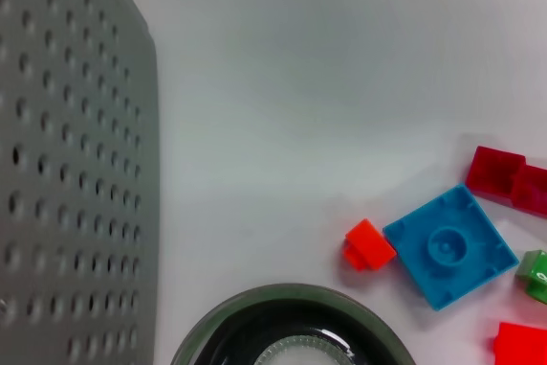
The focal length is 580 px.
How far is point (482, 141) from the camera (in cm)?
21.4
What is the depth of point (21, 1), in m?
0.128
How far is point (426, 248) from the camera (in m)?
0.199
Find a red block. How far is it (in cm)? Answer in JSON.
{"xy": [367, 249], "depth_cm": 19.9}
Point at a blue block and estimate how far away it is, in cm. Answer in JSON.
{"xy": [449, 247], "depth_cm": 19.8}
